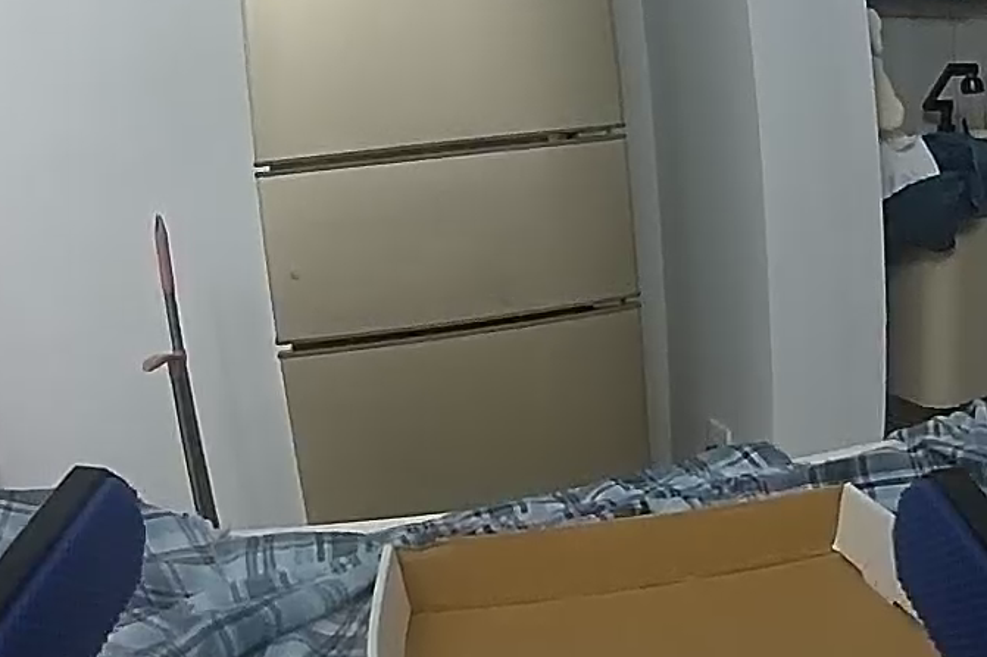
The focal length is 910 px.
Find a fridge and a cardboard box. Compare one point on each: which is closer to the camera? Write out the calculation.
Fridge: at (428, 5), depth ≈ 121.3 cm
Cardboard box: at (730, 648), depth ≈ 35.9 cm
Depths: 35.9 < 121.3
Closer: cardboard box
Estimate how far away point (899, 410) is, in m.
1.63
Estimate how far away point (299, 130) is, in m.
1.18
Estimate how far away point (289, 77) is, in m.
1.18
